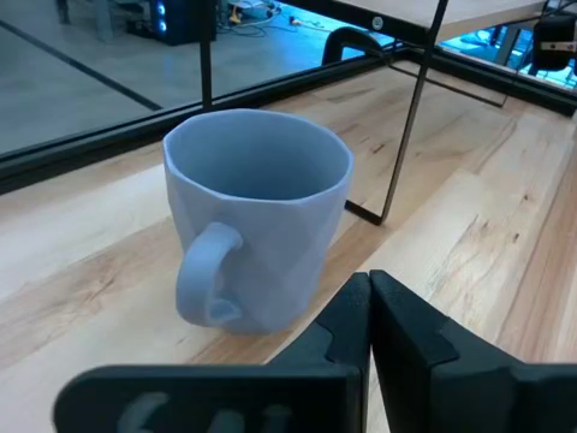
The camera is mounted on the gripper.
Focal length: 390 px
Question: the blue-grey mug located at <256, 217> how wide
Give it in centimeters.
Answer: About 7.3 cm.

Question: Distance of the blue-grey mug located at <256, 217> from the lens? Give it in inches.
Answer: About 6.0 in.

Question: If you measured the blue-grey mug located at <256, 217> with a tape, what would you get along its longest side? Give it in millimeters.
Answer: About 122 mm.

